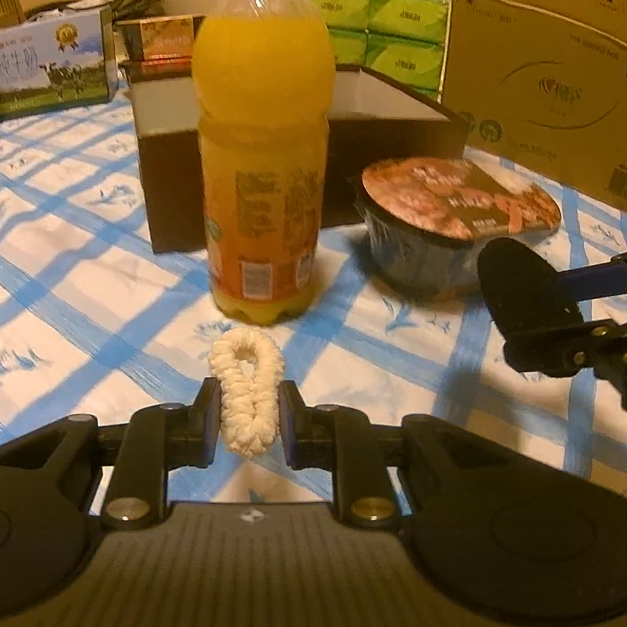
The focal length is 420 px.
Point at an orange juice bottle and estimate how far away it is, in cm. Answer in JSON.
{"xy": [262, 156], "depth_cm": 23.9}
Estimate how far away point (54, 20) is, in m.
0.635
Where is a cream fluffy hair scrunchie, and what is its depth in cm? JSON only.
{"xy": [247, 381], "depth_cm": 16.1}
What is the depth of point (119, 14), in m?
1.167
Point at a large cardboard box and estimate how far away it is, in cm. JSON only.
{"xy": [566, 61], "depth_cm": 42.8}
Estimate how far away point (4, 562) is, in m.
0.042
